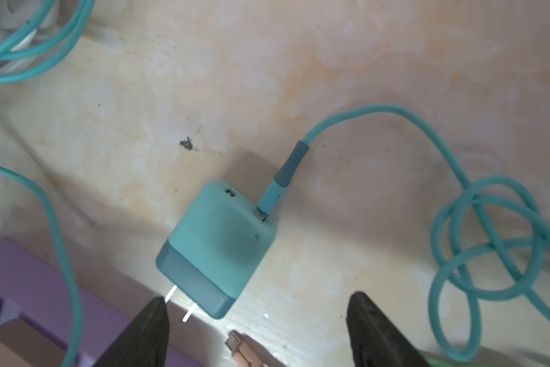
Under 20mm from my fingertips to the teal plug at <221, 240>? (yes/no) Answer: No
